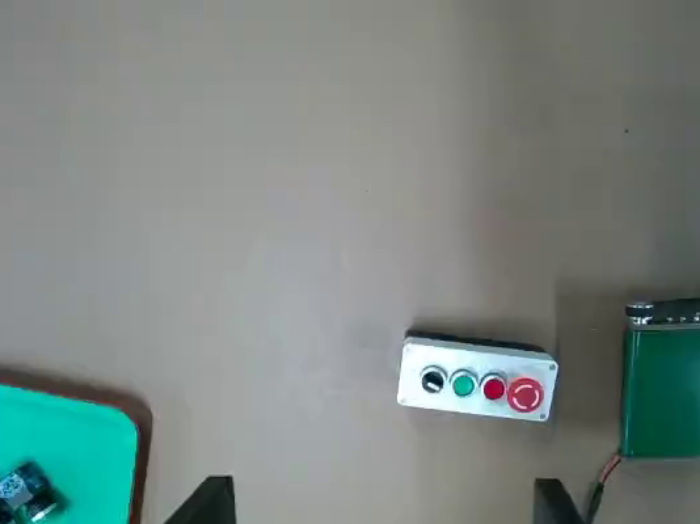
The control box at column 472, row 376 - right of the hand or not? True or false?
True
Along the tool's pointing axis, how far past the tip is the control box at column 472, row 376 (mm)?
392 millimetres
